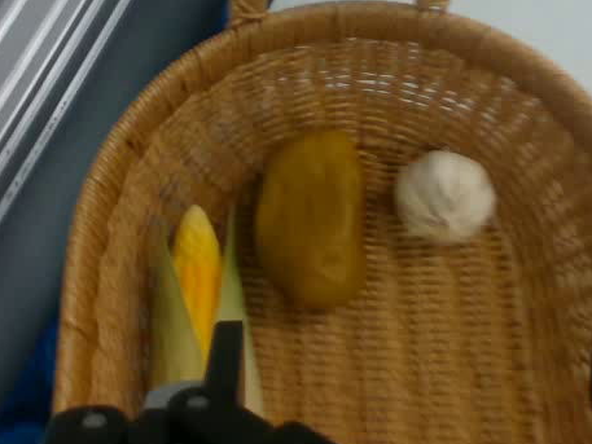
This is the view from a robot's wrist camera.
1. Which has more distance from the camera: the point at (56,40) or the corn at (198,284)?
I think the point at (56,40).
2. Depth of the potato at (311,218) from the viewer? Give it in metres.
About 0.372 m.
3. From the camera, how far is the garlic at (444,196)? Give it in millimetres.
377 mm or so.
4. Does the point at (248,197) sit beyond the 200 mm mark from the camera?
yes
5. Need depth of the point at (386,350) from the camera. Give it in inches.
Somewhere near 15.7 in.
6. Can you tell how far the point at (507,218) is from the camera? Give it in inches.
16.2 in, roughly.
